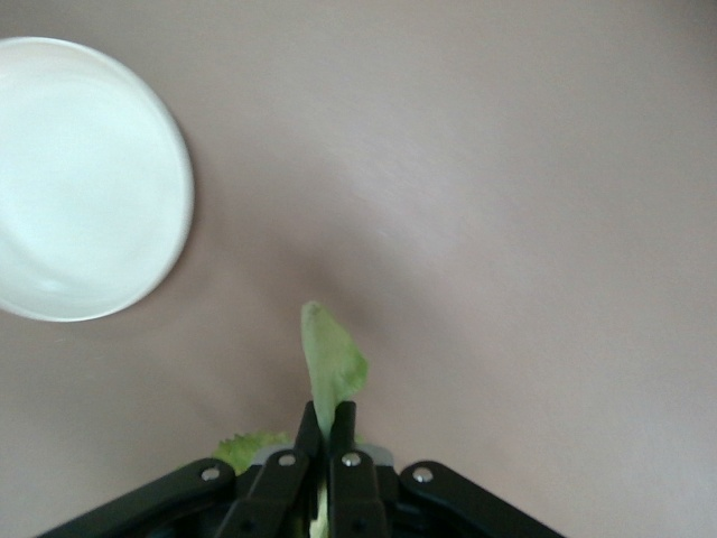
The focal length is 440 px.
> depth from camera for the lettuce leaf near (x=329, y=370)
Depth: 154 mm.
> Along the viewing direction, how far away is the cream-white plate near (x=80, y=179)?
The camera is 325 mm from the cream-white plate near (x=80, y=179).
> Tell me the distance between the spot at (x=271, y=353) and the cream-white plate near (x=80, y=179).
Close to 197 mm.
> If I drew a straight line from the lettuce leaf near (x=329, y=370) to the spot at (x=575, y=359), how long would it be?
Estimated: 269 mm.
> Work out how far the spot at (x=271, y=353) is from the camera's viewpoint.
349 mm.
